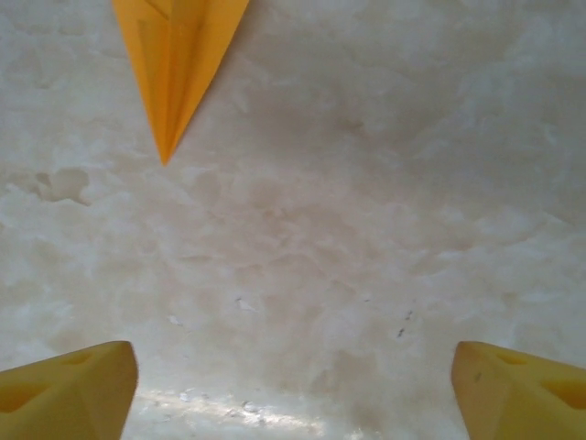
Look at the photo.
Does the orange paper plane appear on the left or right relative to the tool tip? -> left
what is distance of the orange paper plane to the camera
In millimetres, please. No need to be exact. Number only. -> 248
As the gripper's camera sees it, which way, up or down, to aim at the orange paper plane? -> up
